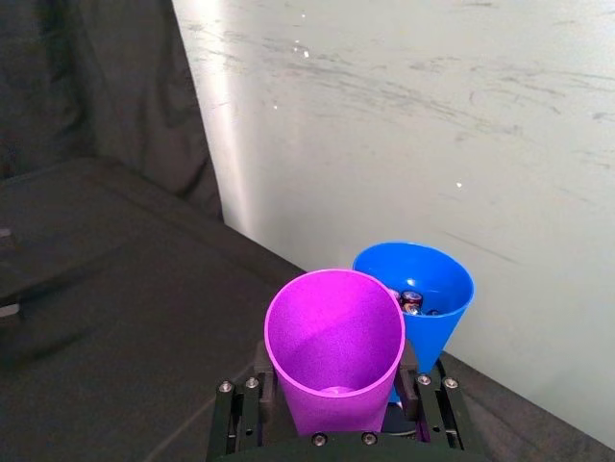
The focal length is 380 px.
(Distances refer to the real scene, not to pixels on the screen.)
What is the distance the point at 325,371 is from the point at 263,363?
0.166 feet

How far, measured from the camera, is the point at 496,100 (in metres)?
0.491

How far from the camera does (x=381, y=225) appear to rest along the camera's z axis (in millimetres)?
721

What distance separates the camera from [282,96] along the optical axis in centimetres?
75.9

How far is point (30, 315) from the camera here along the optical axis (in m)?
0.403

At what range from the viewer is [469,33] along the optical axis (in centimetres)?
48.0

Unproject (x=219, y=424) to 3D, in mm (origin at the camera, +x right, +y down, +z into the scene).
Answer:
(-29, 65, 126)

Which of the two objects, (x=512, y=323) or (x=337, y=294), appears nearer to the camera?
(x=337, y=294)

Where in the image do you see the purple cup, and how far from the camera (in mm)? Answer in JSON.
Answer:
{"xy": [335, 347], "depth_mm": 180}

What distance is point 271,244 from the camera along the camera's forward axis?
1.034m

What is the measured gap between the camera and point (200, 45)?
2.855 feet

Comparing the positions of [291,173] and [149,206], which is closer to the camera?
[149,206]

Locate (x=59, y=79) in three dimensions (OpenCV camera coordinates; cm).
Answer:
(-43.2, -26.6, 65.4)

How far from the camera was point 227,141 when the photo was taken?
37.55 inches

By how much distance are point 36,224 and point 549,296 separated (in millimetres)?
755

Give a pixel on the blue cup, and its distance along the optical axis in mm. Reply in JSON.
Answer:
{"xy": [423, 290], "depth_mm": 231}

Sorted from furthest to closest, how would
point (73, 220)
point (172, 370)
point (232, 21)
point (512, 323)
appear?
point (232, 21) > point (512, 323) > point (73, 220) > point (172, 370)

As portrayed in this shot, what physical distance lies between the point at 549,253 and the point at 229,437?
546 mm

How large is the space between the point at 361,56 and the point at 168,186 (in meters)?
0.499
